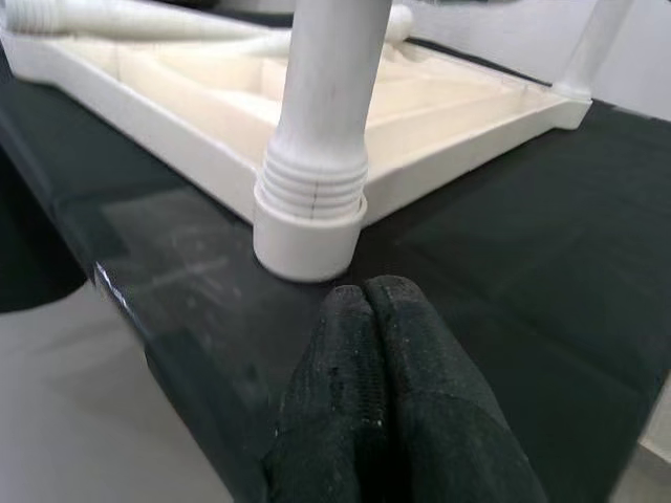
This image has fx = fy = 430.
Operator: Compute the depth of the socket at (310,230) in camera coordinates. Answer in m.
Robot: 0.185 metres
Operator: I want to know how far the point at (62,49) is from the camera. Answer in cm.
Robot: 32.0 centimetres
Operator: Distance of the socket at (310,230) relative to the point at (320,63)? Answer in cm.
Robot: 6.8 centimetres
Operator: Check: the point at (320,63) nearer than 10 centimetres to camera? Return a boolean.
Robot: false
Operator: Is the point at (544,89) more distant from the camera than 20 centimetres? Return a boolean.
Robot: true
